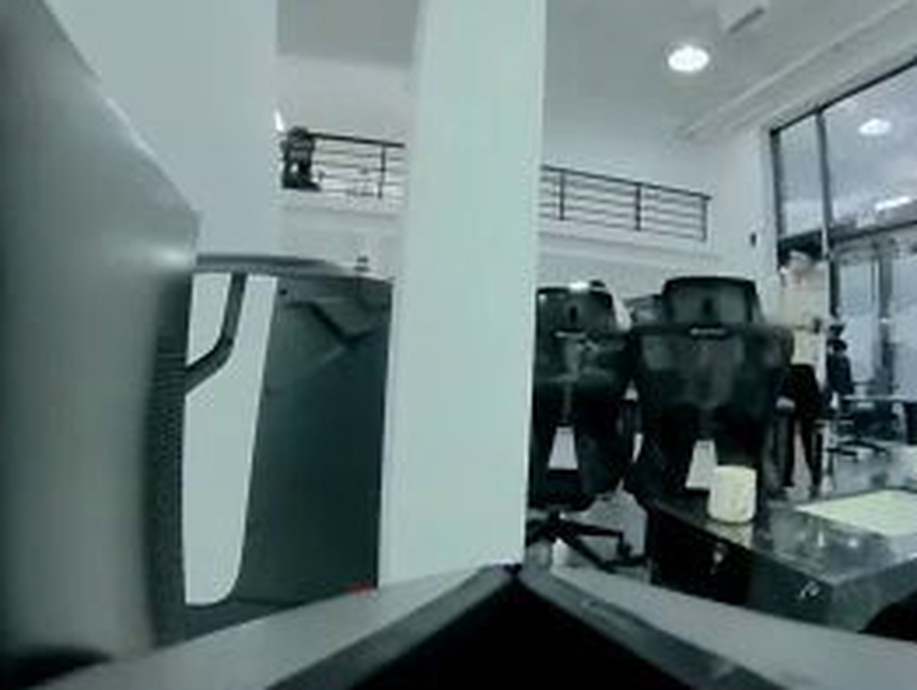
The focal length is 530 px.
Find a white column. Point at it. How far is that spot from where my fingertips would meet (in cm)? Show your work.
Where the fingertips would meet: pixel (540, 547), depth: about 11.0 cm
White column: pixel (460, 408), depth: about 78.9 cm
Ahead = object depth - fingertip depth = 78.9 - 11.0 = 67.9 cm
Right of the fingertips: about -7.5 cm
Down from the fingertips: about 10.4 cm
Total distance = sqrt(ahead^2 + right^2 + down^2) = sqrt(67.9^2 + (-7.5)^2 + 10.4^2) = 69.1 cm
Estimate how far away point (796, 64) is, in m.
5.532
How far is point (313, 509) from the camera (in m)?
1.104
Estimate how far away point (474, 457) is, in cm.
79.0
